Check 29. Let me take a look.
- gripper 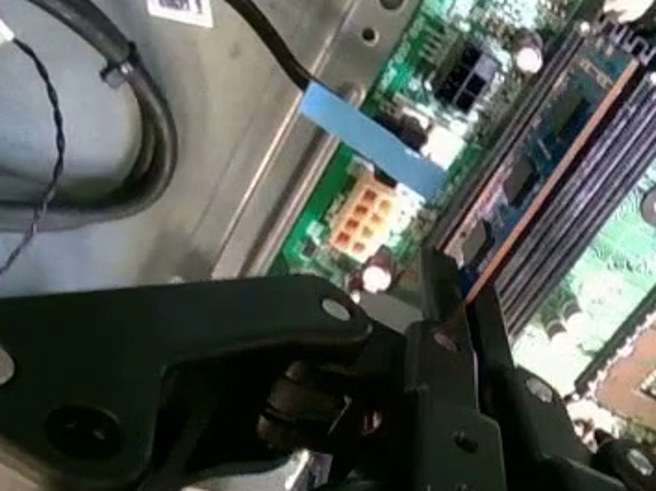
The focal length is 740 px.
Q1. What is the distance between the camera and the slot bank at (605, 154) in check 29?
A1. ~17.4 cm

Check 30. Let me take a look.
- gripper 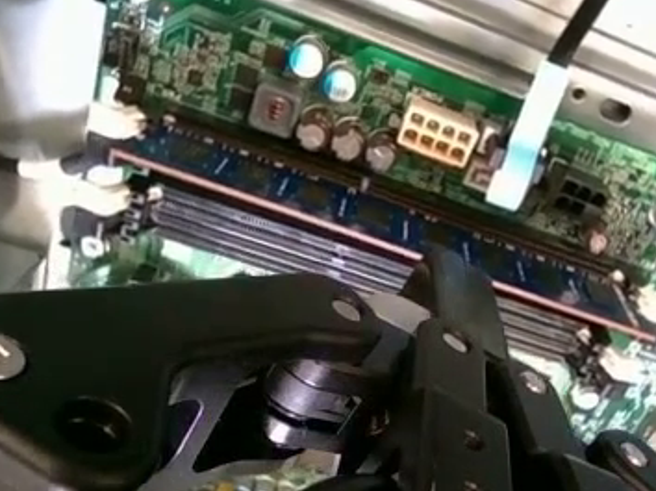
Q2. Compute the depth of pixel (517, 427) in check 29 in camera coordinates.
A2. ~10.8 cm

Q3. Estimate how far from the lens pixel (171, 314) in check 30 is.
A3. ~9.2 cm

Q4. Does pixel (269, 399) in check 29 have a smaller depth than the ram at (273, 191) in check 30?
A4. yep

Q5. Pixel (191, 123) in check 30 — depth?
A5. ~19.2 cm

